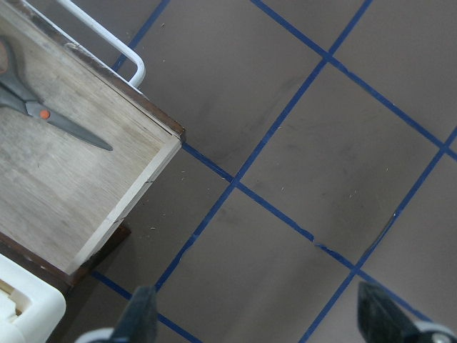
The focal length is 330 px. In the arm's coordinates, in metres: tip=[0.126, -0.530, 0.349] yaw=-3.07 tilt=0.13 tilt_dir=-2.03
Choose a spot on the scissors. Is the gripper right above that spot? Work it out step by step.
Scissors: at (16, 96)
Spot straight below the gripper: (225, 212)
Error right in the image ≈ -0.233 m
Error up in the image ≈ 0.148 m
Image right, in the arm's axes = (cos(yaw), sin(yaw)) = (cos(-3.07), sin(-3.07)) = (-0.997, -0.072)
Image up, in the arm's axes = (-sin(yaw), cos(yaw)) = (0.072, -0.997)
Move = error right × image right + error up × image up = -0.233 × (-0.997, -0.072) + 0.148 × (0.072, -0.997) = (0.243, -0.131) m
Goal = tip + move = (0.126, -0.530) + (0.243, -0.131) = (0.369, -0.661) m
Distance to move = √(0.243² + (-0.131)²) = 0.276 m
Lined up (within 0.02 m)? 0.276 ≥ 0.02, so no
